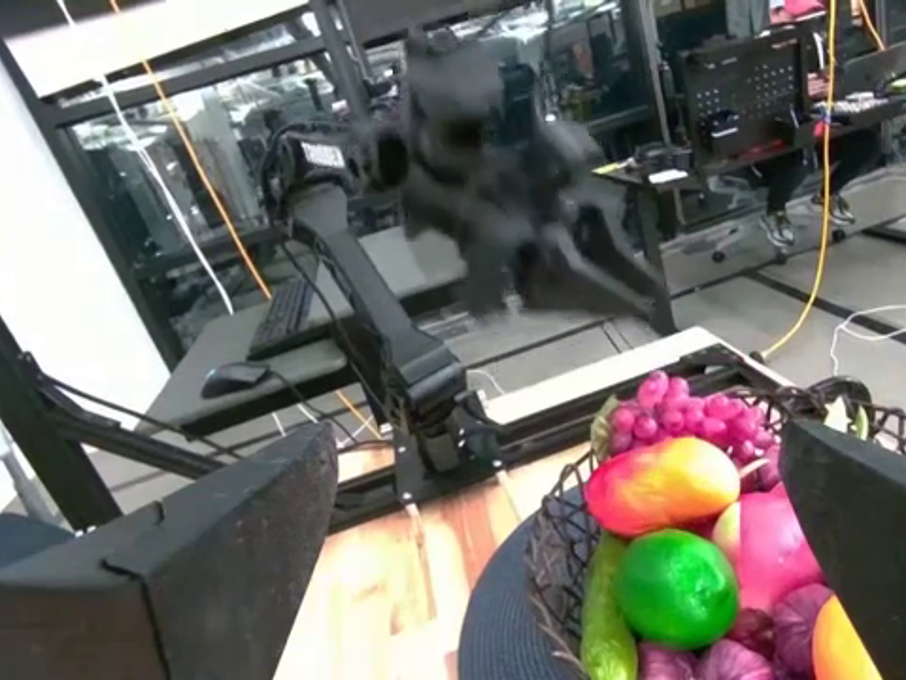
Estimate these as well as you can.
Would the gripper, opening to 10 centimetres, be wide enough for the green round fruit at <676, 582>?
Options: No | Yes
Yes
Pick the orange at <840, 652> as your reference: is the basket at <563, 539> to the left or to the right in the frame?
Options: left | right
left
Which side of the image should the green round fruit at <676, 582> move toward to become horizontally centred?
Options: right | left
left
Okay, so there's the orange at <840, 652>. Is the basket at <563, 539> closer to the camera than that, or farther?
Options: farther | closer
farther
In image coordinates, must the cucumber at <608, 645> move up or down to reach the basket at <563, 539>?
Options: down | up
up
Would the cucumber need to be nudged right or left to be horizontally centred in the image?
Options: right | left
left
